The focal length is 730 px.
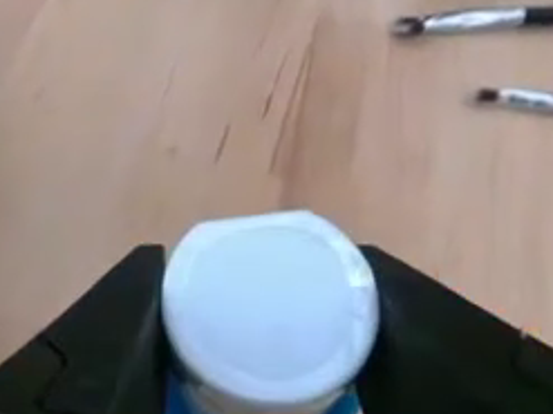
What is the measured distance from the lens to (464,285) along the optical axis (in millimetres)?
216

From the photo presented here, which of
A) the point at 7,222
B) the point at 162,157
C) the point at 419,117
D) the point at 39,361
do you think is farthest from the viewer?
the point at 419,117

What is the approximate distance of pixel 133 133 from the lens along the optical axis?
218 millimetres

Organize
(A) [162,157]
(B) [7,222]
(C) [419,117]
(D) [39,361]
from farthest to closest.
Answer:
(C) [419,117]
(A) [162,157]
(B) [7,222]
(D) [39,361]

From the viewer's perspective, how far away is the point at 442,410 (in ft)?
0.247

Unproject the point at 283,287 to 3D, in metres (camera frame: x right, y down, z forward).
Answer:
(0.001, 0.010, 0.089)

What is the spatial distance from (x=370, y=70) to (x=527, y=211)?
6.8cm

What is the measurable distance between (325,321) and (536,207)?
0.543ft

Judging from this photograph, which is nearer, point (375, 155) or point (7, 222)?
point (7, 222)

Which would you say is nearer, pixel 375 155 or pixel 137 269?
pixel 137 269

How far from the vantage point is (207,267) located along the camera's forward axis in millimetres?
89

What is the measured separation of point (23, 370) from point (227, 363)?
25 millimetres

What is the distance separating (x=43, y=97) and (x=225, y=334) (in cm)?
15.5

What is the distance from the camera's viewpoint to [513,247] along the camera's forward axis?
0.226m

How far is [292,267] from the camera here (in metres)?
0.091

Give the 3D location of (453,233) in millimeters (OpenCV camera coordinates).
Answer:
(52, 8, 224)

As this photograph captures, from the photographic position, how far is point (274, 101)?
23.5 centimetres

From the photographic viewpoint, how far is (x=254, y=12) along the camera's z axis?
0.253 metres

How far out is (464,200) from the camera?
0.231 m

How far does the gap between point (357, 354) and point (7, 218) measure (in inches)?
5.42

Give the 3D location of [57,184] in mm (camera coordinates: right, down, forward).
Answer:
(-63, -6, 204)

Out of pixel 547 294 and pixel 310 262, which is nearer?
pixel 310 262
